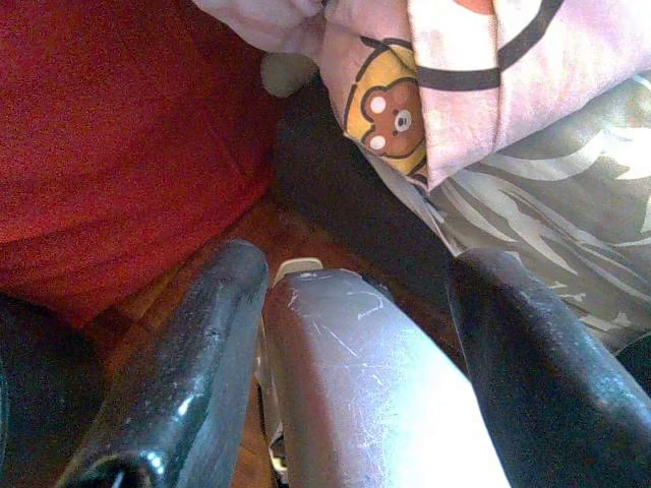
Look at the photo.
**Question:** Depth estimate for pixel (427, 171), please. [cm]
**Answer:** 25.5 centimetres

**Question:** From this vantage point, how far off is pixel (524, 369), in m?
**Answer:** 0.069 metres

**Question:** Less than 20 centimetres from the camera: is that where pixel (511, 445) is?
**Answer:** yes

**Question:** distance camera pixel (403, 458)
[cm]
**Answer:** 11.0 centimetres

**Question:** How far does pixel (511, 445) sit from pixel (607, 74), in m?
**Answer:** 0.226 metres

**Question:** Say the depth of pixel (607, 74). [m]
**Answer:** 0.219 metres

